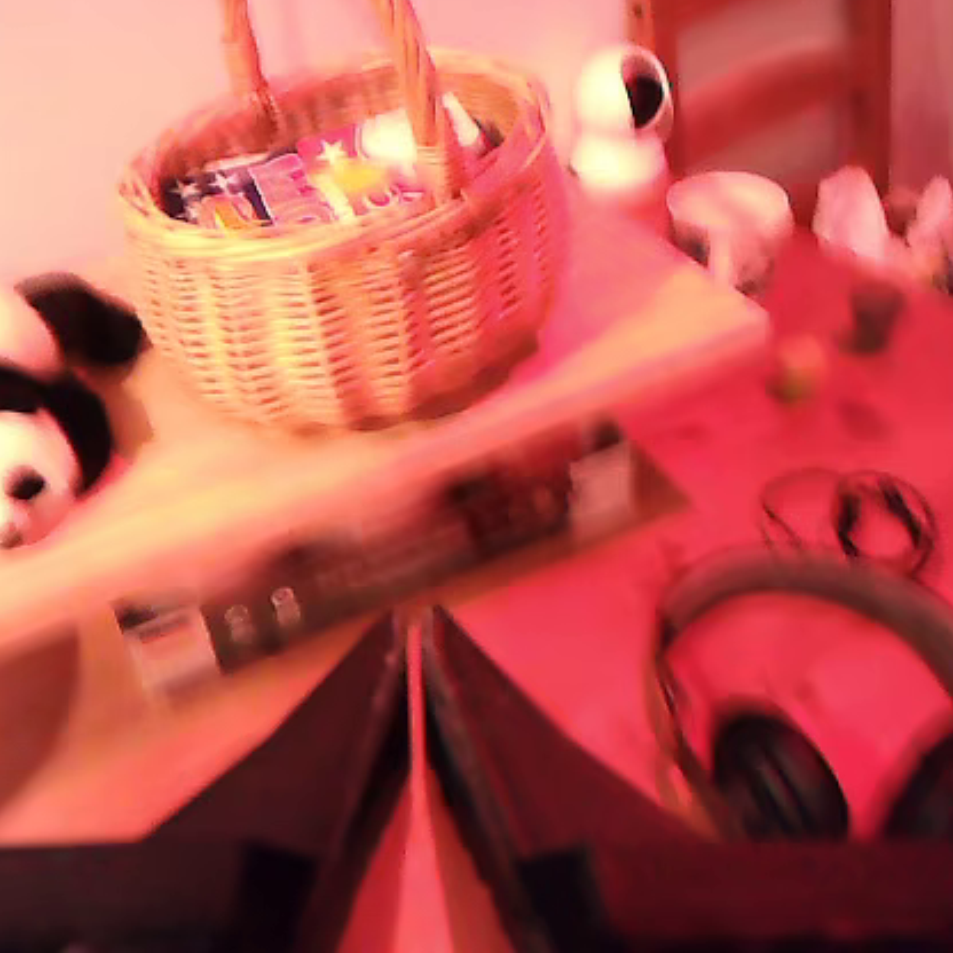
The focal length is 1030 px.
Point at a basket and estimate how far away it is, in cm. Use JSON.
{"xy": [340, 324], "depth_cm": 44.0}
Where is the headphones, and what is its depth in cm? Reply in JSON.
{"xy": [766, 786], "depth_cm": 44.0}
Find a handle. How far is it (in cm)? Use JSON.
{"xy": [440, 156], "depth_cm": 41.9}
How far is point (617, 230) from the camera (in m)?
0.635
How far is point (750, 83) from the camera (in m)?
1.065
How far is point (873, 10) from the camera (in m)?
1.104
